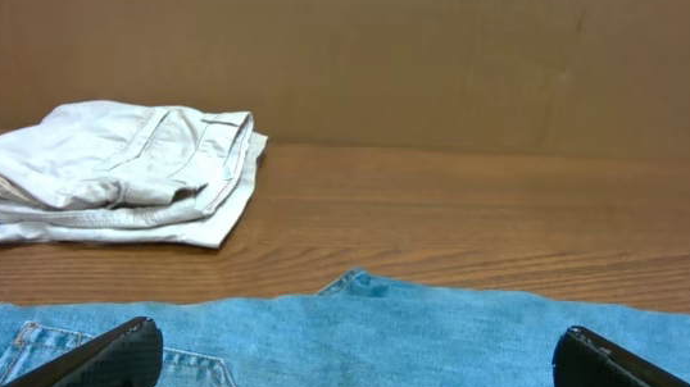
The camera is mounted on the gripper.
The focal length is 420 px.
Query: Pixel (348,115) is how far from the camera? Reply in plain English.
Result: The depth of pixel (348,115) is 612 millimeters.
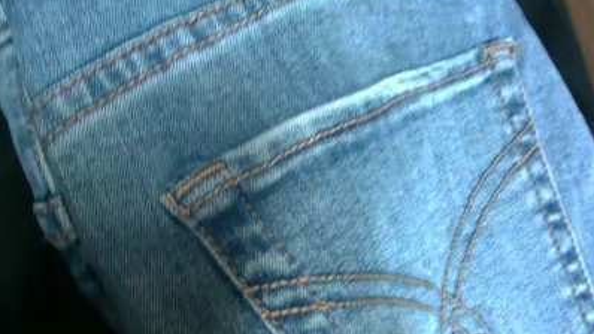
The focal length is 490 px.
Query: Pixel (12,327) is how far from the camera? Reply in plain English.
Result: The depth of pixel (12,327) is 102 millimeters.
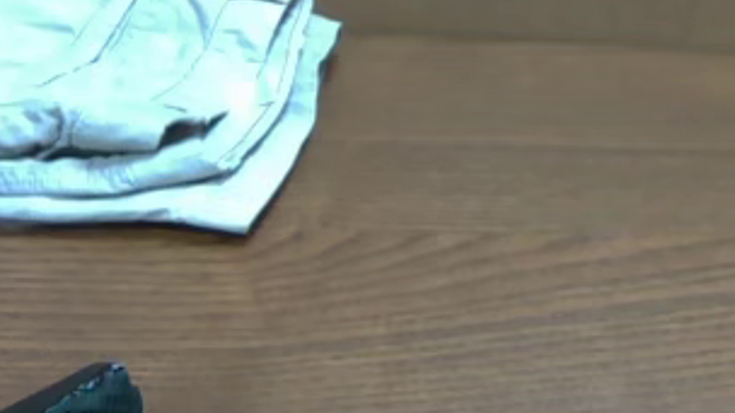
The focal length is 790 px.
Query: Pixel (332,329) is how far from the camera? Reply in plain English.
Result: The depth of pixel (332,329) is 353 millimeters.
